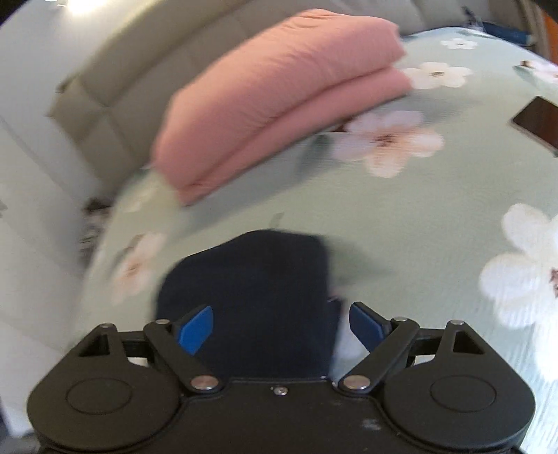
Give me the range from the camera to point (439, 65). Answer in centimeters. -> About 46.1 centimeters from the camera.
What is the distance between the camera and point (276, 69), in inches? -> It's roughly 15.7 inches from the lens.
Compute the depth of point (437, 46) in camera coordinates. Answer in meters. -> Approximately 0.516 meters.
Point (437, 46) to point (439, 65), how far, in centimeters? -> About 16.9 centimeters.
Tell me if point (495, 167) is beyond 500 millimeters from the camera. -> no
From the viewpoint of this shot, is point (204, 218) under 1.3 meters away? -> yes
